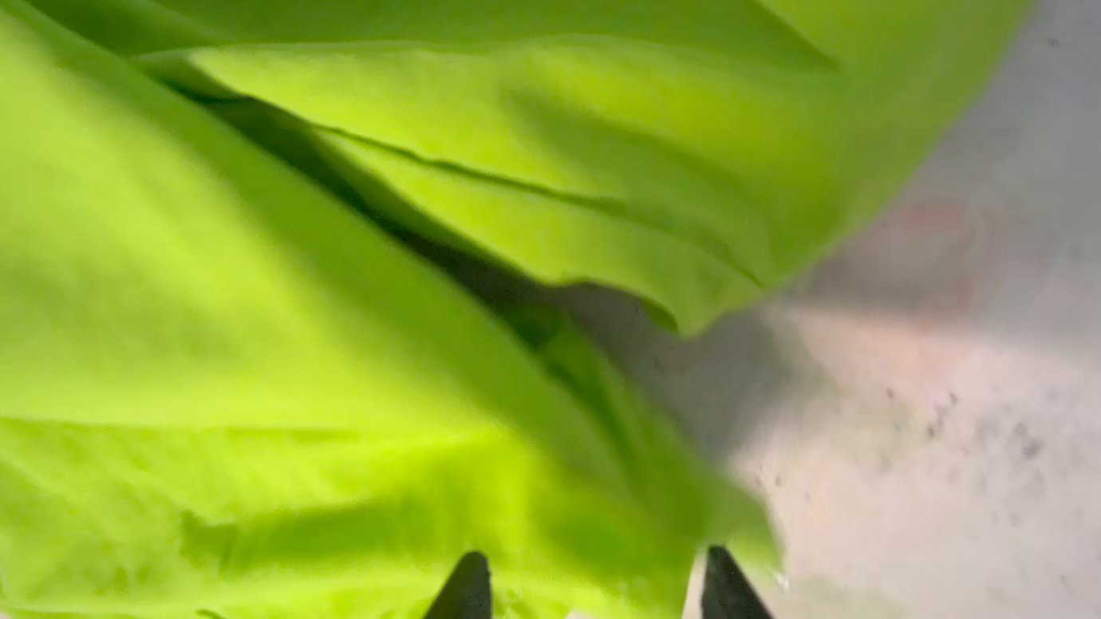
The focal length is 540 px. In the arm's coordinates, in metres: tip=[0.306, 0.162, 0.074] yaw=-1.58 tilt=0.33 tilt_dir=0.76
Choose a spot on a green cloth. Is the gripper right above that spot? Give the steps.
Green cloth: at (694, 1)
Where the gripper would land: (630, 404)
Gap right in the image ≈ 0.014 m
Gap up in the image ≈ 0.096 m
Image right, in the arm's axes = (cos(yaw), sin(yaw)) = (cos(-1.58), sin(-1.58)) = (-0.009, -1.000)
Image up, in the arm's axes = (-sin(yaw), cos(yaw)) = (1.000, -0.009)
Move = gap right · image right + gap up · image up = 0.014 · (-0.009, -1.000) + 0.096 · (1.000, -0.009) = (0.096, -0.015) m
New position = tip + move = (0.306, 0.162) + (0.096, -0.015) = (0.402, 0.147) m
Distance to move = √(0.096² + (-0.015)²) = 0.097 m
Lined up (within 0.02 m)? 0.097 ≥ 0.02, so no
